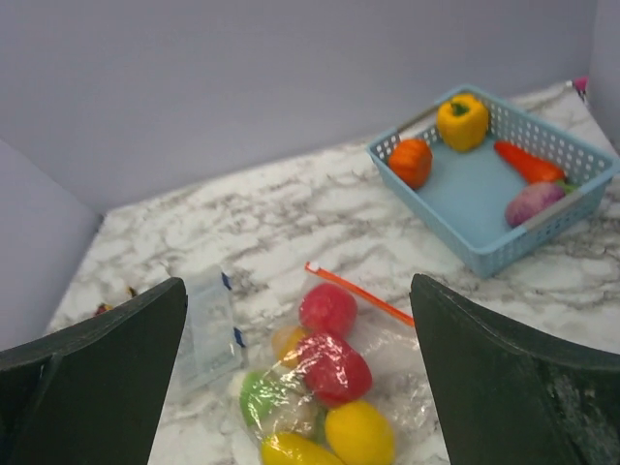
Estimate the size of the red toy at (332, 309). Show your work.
Physical span ~ 7.2 cm
Edges: (303, 302), (355, 315)
Span in pixels = sqrt((355 - 303)**2 + (315 - 302)**2) = 54 px
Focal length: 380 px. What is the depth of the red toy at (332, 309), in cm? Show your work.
Depth = focal length * physical span / span in pixels = 380 * 7.2 / 54 = 50.7 cm
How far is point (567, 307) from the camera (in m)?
0.453
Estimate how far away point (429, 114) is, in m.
0.649
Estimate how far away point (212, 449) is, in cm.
51.7
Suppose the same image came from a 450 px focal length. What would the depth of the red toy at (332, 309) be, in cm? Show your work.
Depth = focal length * physical span / span in pixels = 450 * 7.2 / 54 = 60.0 cm
